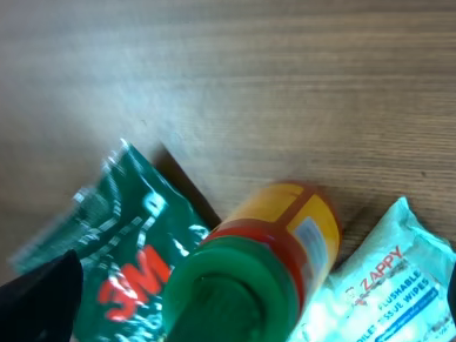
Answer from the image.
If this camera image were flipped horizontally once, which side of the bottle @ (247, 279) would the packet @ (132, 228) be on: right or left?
right
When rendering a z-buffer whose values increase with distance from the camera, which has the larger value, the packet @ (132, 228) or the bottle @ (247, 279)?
the packet
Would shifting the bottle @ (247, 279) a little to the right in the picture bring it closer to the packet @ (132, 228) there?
no
